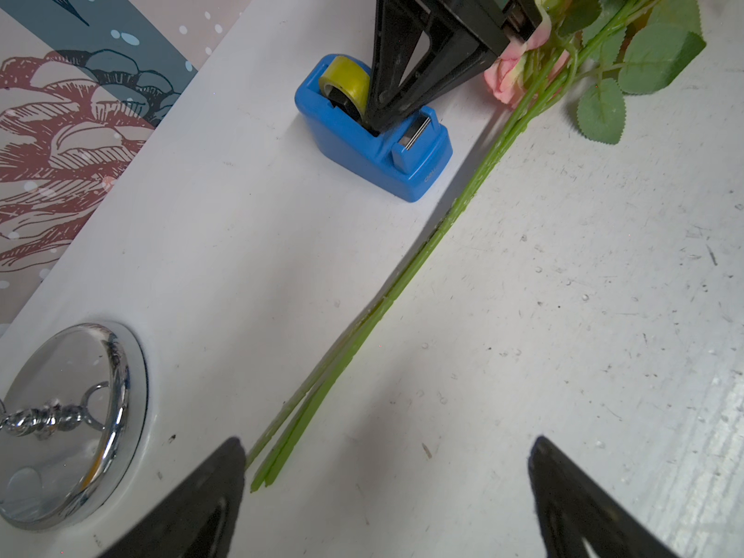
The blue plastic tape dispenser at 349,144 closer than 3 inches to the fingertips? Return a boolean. false
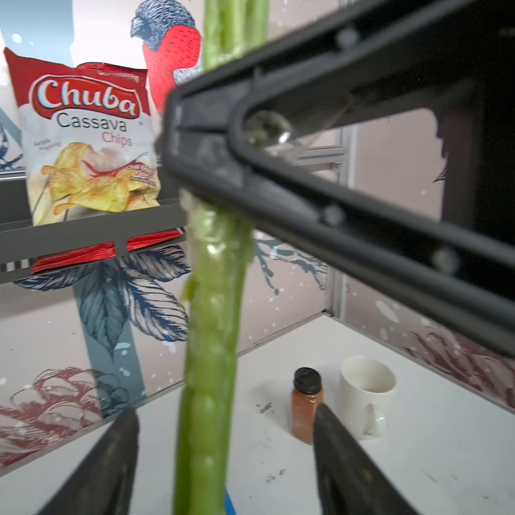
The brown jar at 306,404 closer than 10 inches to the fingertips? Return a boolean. false
